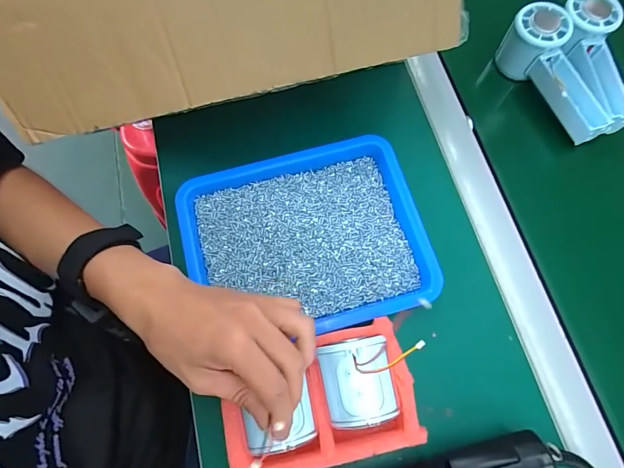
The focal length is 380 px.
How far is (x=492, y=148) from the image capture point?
1.753 feet

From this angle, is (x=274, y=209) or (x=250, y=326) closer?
(x=250, y=326)

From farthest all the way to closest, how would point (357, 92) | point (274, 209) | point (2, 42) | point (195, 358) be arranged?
1. point (357, 92)
2. point (274, 209)
3. point (2, 42)
4. point (195, 358)

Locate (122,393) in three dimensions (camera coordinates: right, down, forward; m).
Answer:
(-0.173, 0.145, 0.345)

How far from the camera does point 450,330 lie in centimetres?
35.5

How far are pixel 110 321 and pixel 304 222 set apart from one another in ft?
0.616

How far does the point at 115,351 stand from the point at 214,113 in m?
0.264

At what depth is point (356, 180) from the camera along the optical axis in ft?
1.256

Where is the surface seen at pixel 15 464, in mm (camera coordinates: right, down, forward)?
(-198, 154, 252)

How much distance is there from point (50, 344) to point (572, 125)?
53.5 centimetres

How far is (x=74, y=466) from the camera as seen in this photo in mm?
308

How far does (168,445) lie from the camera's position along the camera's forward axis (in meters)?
0.412

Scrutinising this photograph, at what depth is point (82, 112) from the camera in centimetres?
28.5

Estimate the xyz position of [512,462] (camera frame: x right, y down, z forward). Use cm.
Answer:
(14.7, 16.7, 27.8)

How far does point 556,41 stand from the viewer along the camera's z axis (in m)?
0.389

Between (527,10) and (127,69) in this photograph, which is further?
(527,10)

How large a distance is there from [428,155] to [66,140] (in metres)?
1.216

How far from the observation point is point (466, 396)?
12.95 inches

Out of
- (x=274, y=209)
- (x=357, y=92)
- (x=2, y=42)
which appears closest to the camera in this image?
(x=2, y=42)

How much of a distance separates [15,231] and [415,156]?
0.375m

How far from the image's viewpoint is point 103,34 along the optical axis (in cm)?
26.2

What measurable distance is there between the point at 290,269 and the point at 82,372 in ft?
0.662
